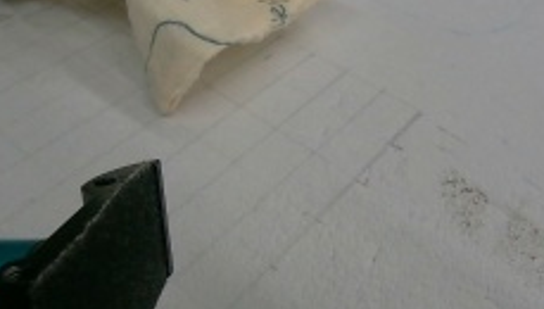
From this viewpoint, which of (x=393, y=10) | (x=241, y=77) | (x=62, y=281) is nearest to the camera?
(x=62, y=281)

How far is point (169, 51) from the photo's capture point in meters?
0.205

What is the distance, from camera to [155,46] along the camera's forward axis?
0.681ft

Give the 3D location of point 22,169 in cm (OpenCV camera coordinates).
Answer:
(-8.9, 0.6, 19.6)

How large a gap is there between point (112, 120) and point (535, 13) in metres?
0.220

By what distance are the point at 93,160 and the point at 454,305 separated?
0.137 m

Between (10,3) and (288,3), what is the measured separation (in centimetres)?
13.8

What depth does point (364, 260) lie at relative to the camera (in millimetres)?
168

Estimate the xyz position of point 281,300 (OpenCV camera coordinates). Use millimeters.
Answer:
(3, 45, 159)

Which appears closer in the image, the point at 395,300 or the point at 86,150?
the point at 395,300

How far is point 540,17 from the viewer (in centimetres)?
26.3

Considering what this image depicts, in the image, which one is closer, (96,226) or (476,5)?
(96,226)

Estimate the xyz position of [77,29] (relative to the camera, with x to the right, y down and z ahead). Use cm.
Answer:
(-9.0, -5.8, 25.2)

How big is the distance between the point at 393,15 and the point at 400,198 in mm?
118

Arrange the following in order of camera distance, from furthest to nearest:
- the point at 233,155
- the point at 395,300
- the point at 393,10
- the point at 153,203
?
1. the point at 393,10
2. the point at 233,155
3. the point at 395,300
4. the point at 153,203

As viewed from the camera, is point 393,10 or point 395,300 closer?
point 395,300

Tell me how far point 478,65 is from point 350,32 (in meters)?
0.064

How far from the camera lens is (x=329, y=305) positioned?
0.517 ft

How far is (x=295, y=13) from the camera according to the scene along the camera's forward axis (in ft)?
0.762

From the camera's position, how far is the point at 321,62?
9.30 inches

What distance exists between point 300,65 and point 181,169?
0.077m

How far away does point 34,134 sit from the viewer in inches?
8.17

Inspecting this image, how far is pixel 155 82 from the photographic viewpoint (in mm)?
212
